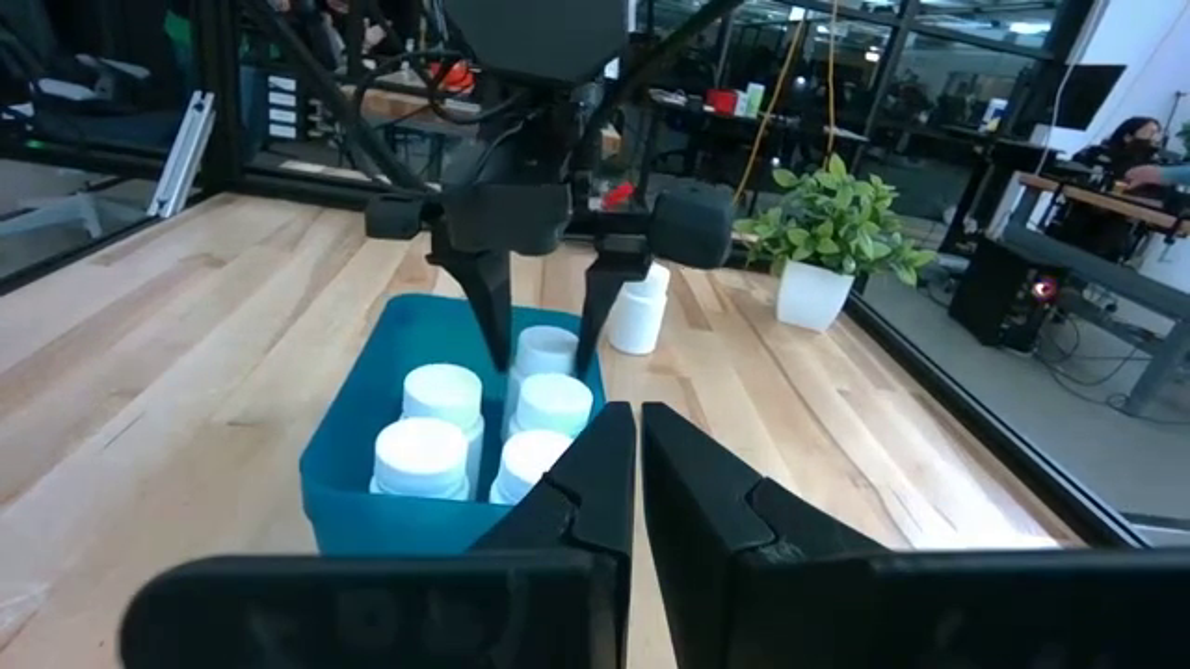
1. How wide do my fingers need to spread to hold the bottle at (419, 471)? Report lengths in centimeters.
It's about 3.2 centimeters across.
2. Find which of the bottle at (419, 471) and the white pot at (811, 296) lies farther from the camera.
The white pot sits farther back.
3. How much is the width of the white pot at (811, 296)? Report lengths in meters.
Just about 0.062 meters.
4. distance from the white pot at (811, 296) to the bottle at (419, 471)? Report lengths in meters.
0.474 meters or so.
